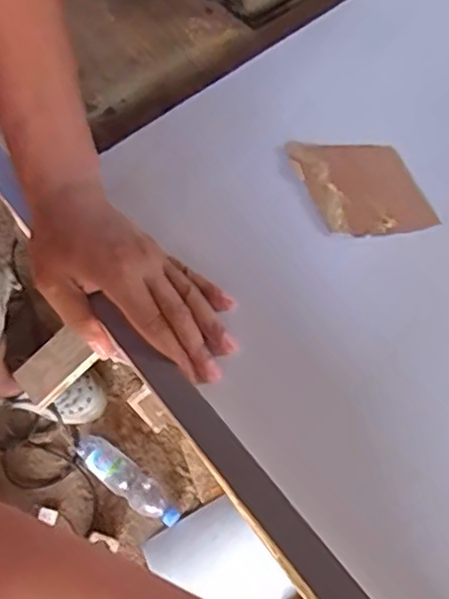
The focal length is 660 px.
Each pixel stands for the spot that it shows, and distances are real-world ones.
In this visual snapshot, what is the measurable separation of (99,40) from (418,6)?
33.2 centimetres

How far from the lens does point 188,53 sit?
71.5 centimetres

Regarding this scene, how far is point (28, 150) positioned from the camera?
0.486 meters

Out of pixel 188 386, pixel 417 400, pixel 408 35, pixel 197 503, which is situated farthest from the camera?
pixel 197 503

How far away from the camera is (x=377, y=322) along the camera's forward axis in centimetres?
56.2

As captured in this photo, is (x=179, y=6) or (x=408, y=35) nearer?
(x=408, y=35)

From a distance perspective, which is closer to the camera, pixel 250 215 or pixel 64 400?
pixel 250 215

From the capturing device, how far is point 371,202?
55.9 centimetres

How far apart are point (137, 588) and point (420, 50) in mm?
567

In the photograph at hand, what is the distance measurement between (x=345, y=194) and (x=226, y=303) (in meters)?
0.146

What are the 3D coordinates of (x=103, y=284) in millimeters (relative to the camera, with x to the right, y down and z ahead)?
(-87, -11, 482)

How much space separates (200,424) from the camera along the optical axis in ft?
1.520

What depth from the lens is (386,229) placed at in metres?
0.545

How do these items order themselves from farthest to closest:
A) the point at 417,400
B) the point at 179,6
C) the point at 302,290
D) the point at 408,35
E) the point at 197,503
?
the point at 197,503 > the point at 179,6 > the point at 408,35 > the point at 302,290 > the point at 417,400

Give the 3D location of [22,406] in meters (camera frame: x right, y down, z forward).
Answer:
(-0.406, 0.216, 1.335)

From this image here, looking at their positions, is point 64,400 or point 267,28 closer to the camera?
point 267,28

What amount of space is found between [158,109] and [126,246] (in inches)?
9.37

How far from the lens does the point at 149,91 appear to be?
0.692 m

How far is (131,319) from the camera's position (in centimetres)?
48.4

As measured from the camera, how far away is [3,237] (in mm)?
1615

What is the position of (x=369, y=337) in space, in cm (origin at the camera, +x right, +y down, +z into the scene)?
(12.3, 3.3, 55.7)

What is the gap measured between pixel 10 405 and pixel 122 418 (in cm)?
23.7

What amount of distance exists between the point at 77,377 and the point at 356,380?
32.94 inches
